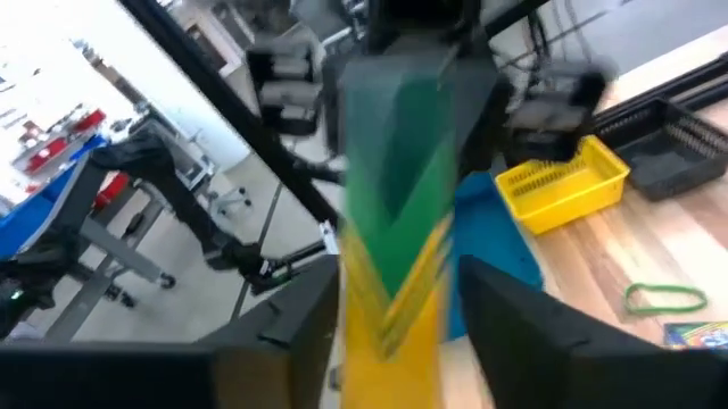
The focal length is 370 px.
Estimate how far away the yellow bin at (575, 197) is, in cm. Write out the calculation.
True size ≈ 17.1 cm
Edge pixels: (510, 208), (621, 161)
Size in pixels = √((621 - 510)² + (208 - 161)²) = 121 px
Distance from the camera = focal length · true size / size in pixels = 370 · 17.1 / 121 = 52.3 cm
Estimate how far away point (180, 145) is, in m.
3.41
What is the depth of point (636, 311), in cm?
41.0
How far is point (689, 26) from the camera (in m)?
1.90
